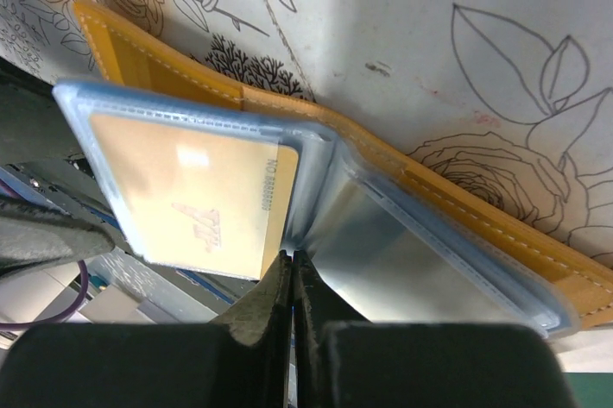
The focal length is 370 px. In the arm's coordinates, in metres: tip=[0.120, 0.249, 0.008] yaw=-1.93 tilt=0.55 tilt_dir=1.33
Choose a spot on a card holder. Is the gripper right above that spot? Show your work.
Card holder: pixel (140, 64)
Where the gripper would land: (300, 246)
Offset right in the picture: about -0.048 m
Offset up in the picture: about 0.071 m
Picture right, in the arm's axes = (cos(yaw), sin(yaw)) = (cos(-1.93), sin(-1.93)) = (-0.352, -0.936)
Picture up, in the arm's axes = (-sin(yaw), cos(yaw)) = (0.936, -0.352)
Move = offset right * picture right + offset up * picture up = -0.048 * (-0.352, -0.936) + 0.071 * (0.936, -0.352) = (0.083, 0.020) m
New position = tip + move = (0.120, 0.249) + (0.083, 0.020) = (0.203, 0.269) m
Length of the move = sqrt(0.083^2 + 0.020^2) = 0.085 m
Lined up (within 0.02 m)? 0.085 >= 0.02, so no
